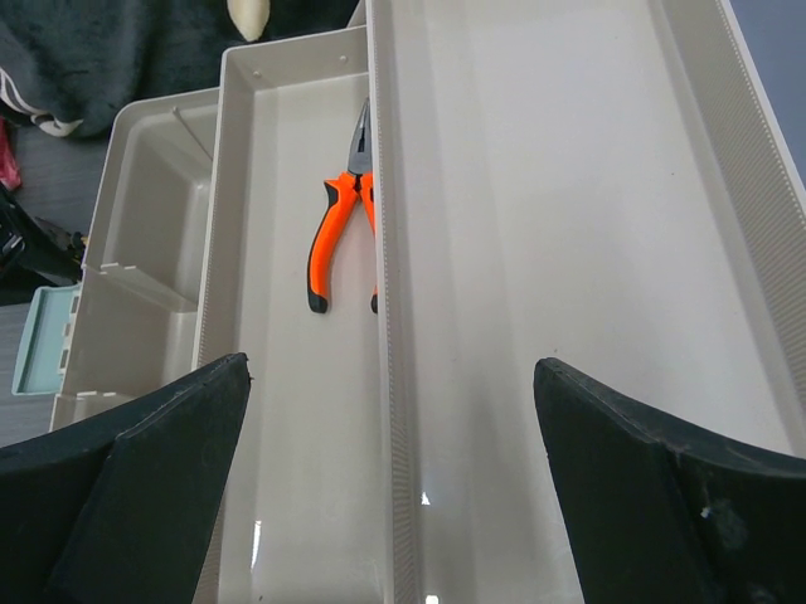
Is the pliers at pixel (354, 185) beyond where the jaws end up after a 300mm advance along their pointing direction? (yes/no) -> No
The pliers at pixel (354, 185) is on the left or the right of the end effector? -> Left
